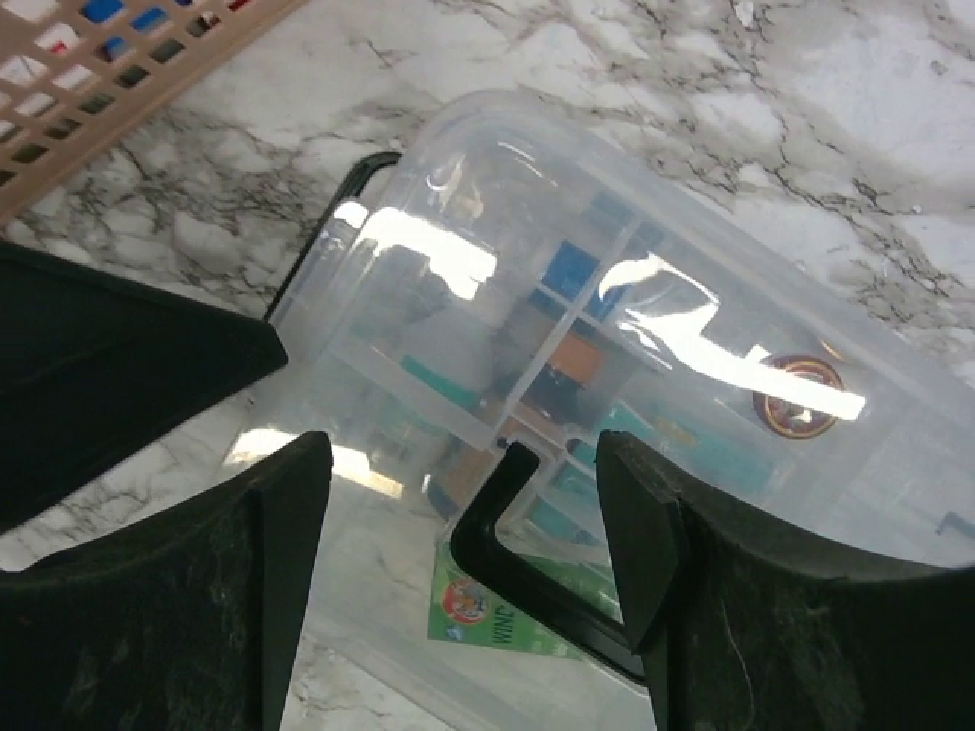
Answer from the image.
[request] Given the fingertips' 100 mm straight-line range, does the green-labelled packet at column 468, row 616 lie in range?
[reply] yes
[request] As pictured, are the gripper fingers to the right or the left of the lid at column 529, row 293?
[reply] left
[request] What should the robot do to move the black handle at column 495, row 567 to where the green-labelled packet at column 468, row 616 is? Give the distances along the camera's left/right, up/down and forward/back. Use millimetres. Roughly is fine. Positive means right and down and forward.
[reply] (-8, 18, 10)
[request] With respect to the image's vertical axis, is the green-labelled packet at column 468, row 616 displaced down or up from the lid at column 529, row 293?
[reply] down
